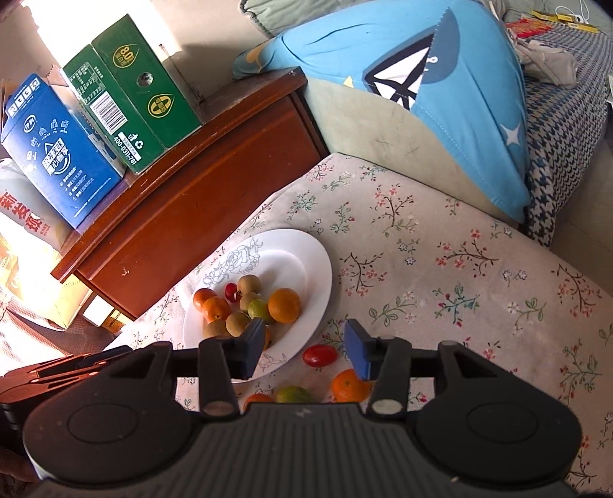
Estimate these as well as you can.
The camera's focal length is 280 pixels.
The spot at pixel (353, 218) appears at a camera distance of 33.5 cm.
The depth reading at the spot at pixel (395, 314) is 23.8 cm.
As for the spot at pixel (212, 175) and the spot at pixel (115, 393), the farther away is the spot at pixel (212, 175).
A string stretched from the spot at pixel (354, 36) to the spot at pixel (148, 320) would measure 48.1 cm.
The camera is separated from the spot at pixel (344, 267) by 29.4 cm.
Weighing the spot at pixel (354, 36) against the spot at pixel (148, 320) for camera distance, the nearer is the spot at pixel (354, 36).
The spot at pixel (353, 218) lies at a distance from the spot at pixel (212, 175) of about 21.3 cm.
